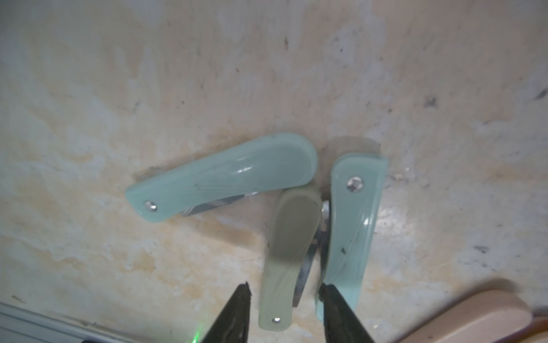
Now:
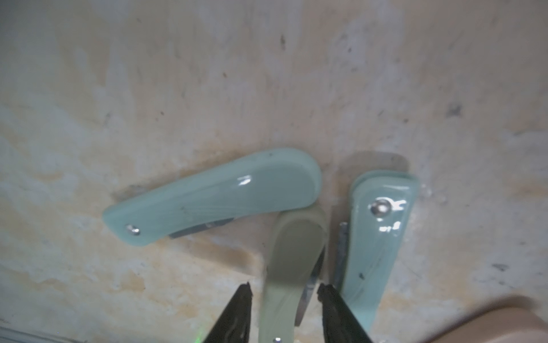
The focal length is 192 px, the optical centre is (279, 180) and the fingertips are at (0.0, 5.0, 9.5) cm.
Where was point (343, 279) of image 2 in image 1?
[328, 253]
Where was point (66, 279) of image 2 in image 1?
[84, 257]
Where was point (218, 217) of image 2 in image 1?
[228, 194]
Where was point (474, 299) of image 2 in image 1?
[460, 282]
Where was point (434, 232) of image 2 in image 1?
[420, 214]
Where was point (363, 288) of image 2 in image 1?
[345, 262]
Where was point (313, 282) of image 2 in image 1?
[310, 261]
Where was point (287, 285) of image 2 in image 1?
[286, 262]
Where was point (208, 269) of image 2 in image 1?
[214, 248]
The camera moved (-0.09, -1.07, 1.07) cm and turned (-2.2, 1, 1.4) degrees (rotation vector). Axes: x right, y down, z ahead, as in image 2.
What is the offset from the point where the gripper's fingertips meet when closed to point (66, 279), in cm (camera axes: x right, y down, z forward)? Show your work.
Match in image 1: (84, 257)
Lens distortion: small
Corrected for the turn = (84, 257) rotated by (2.2, -1, -1.4) degrees = (82, 255)
Shift in y = 255 - 279 = -24 px
Pixels from centre = 255 - 180 = 75 px
Depth = (focal length * move down - pixels from centre * move ahead) / shift = (192 * (-1.07) - 75 * 1.07) / (-24) = (-205.44 - 80.25) / (-24) = -285.69 / (-24) = 11.9 cm
Right of the camera ~ -13.3 cm
Down from the camera ~ 5.7 cm
Offset = (right, down, depth) - fingertips = (-13.3, 5.7, 11.9) - (0.0, 5.0, 9.5) = (-13.3, 0.7, 2.4) cm
Between the fingers? no
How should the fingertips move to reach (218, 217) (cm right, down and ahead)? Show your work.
Match in image 1: (228, 194)
Lens distortion: small
Corrected for the turn = (228, 194) rotated by (2.2, -1, -1.4) degrees = (225, 188)
Shift in y = 188 - 217 = -29 px
Pixels from centre = 188 - 180 = 8 px
Depth = (focal length * move down - pixels from centre * move ahead) / shift = (192 * (-1.07) - 8 * 1.07) / (-29) = (-205.44 - 8.56) / (-29) = -214 / (-29) = 7.4 cm
Right of the camera = (x - centre x) * depth / focal length = (218 - 279) * 7.4 / 192 = -2.4 cm
Down from the camera = (y - centre y) * depth / focal length = (217 - 180) * 7.4 / 192 = 1.4 cm
Offset = (right, down, depth) - fingertips = (-2.4, 1.4, 7.4) - (0.0, 5.0, 9.5) = (-2.4, -3.6, -2.1) cm
Between the fingers? no
